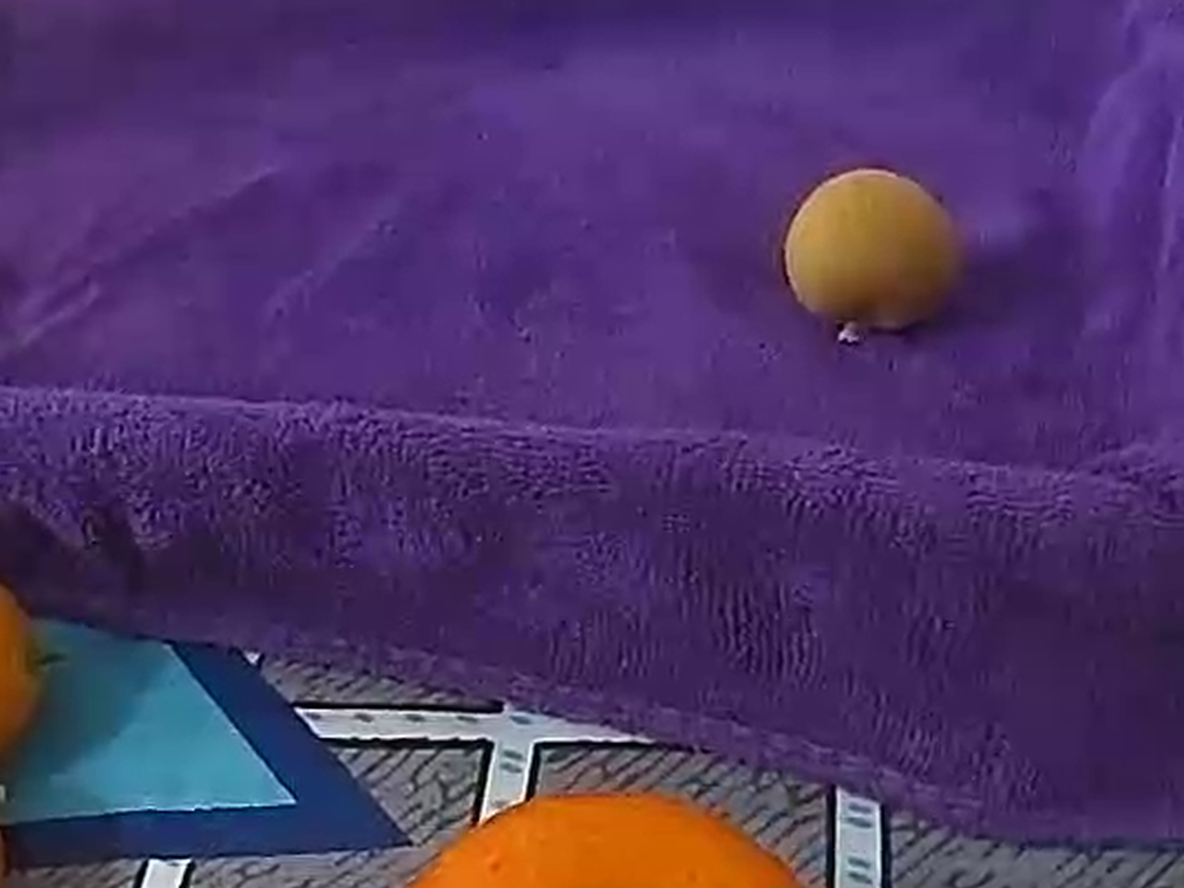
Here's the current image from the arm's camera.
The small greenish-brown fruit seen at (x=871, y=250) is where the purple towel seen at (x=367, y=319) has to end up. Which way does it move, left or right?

right

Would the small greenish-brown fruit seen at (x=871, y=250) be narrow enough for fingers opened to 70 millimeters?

yes

